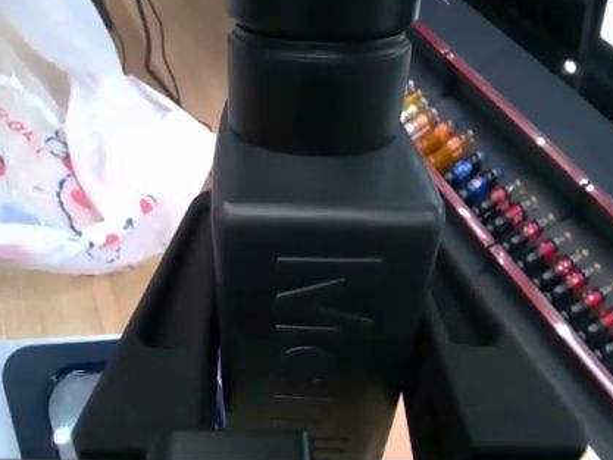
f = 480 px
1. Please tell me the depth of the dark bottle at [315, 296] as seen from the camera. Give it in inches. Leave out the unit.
3
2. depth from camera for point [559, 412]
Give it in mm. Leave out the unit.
72
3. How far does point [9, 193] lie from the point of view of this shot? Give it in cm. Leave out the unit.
25
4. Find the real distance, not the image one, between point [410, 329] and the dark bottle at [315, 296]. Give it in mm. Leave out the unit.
19
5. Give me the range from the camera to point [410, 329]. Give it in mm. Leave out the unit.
85
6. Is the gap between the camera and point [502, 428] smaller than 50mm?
no
